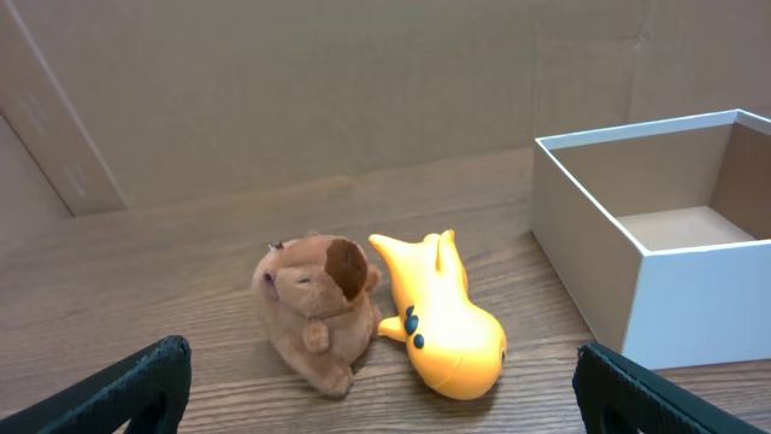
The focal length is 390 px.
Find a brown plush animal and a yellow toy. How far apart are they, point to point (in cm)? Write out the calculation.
Brown plush animal: at (315, 279), depth ≈ 24.7 cm
Yellow toy: at (453, 335), depth ≈ 23.8 cm
Offset in the image plane ≈ 9.2 cm
Depth offset = 24.7 - 23.8 = 0.9 cm
Straight-line distance = sqrt(offset in the image plane^2 + depth offset^2) = sqrt(9.2^2 + 0.9^2) = 9.2 cm
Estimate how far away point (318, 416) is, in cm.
26.8
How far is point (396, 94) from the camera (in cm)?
55.7
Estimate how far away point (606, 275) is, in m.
0.254
